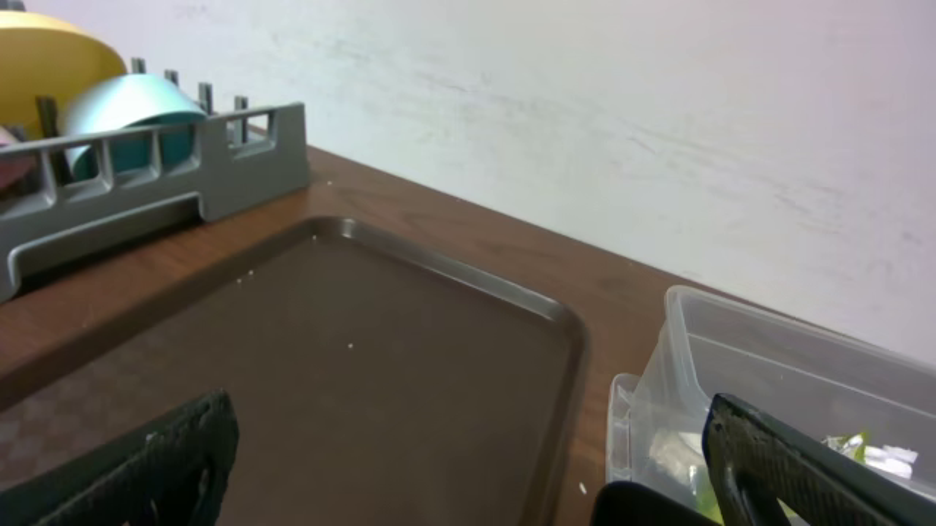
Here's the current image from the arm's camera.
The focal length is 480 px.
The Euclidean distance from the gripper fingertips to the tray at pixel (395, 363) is twenty-six centimetres.
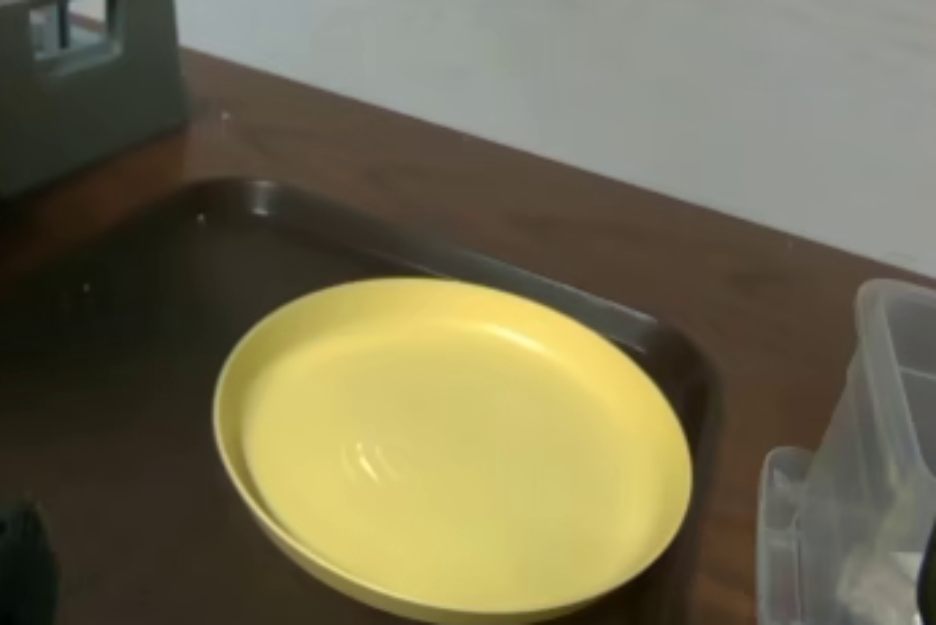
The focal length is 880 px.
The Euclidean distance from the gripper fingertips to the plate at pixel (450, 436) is twenty-six centimetres.
